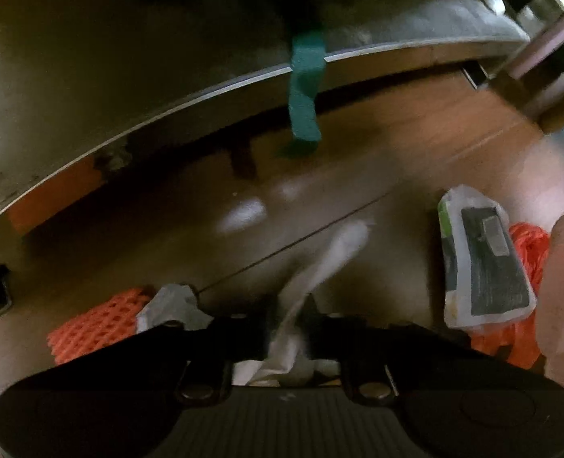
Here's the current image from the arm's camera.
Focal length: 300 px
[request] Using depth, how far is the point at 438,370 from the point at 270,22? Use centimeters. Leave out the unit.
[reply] 15.3
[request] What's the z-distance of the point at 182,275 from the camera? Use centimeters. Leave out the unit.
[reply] 19.8
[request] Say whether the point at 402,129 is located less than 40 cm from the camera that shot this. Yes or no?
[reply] Yes.
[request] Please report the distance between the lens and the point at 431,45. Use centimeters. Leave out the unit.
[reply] 14.4
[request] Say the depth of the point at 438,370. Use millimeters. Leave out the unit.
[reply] 62
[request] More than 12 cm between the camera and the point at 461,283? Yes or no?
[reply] Yes.
